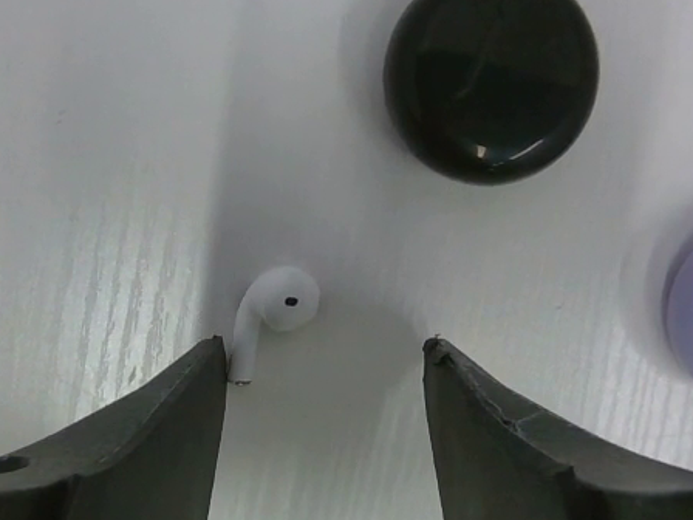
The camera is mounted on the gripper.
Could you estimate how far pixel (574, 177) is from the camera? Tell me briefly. The depth of pixel (574, 177) is 6.1 in.
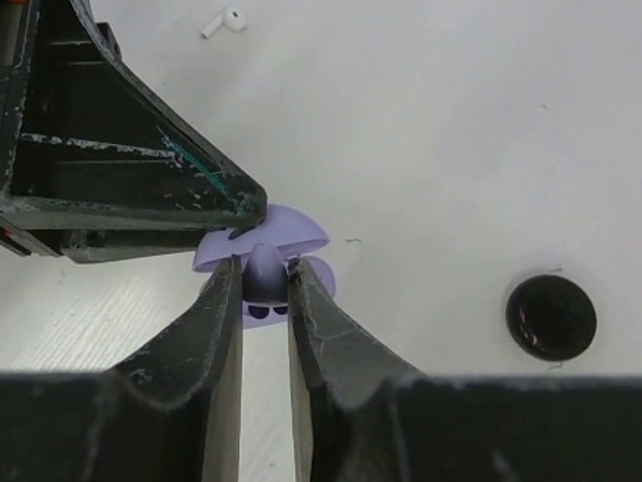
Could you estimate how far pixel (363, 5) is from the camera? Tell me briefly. The depth of pixel (363, 5) is 15.3 in.
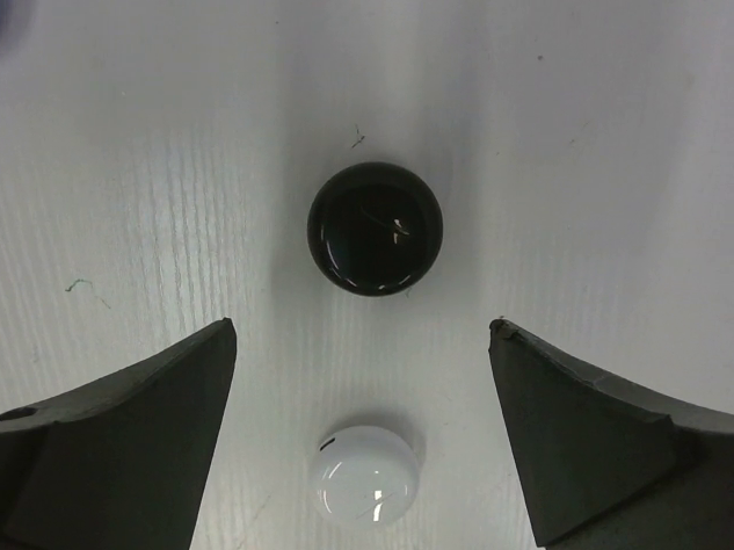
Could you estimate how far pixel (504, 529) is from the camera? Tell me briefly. The depth of pixel (504, 529) is 9.0 in.
